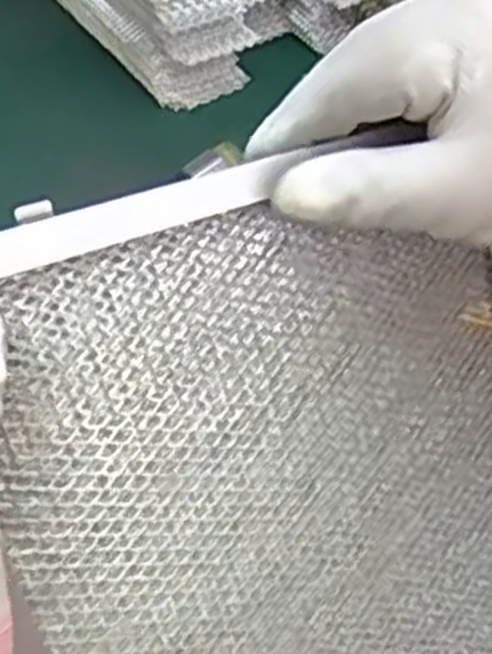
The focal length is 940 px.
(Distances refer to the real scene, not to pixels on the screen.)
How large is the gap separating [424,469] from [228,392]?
0.282ft

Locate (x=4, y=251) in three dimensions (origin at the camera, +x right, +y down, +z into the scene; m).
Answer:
(-0.064, -0.020, 0.252)

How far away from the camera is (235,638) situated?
0.303 m

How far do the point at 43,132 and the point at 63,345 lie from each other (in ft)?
1.549

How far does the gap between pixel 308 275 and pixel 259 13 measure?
0.505 metres

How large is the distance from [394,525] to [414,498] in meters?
0.012

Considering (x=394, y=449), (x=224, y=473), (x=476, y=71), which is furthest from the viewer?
(x=394, y=449)

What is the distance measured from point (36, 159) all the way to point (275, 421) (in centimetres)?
45.2

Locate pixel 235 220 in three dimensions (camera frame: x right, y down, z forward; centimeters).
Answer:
(-0.3, -3.2, 28.0)

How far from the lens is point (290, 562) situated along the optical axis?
30.8cm

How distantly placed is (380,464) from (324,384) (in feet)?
0.128

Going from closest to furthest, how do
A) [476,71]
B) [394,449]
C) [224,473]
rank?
[476,71], [224,473], [394,449]

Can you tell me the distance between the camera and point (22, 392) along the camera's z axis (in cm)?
26.0

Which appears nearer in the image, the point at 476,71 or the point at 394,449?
the point at 476,71

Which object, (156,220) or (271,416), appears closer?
(156,220)

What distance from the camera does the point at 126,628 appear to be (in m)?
0.285

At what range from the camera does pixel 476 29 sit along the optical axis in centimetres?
25.5

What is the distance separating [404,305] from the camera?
1.039ft

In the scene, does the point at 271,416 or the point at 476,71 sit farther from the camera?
the point at 271,416

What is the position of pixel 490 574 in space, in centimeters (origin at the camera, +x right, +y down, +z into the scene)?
(9.3, 9.5, 35.6)

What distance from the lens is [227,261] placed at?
283 millimetres

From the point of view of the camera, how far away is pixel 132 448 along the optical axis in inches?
10.91

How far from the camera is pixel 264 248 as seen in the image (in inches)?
11.29
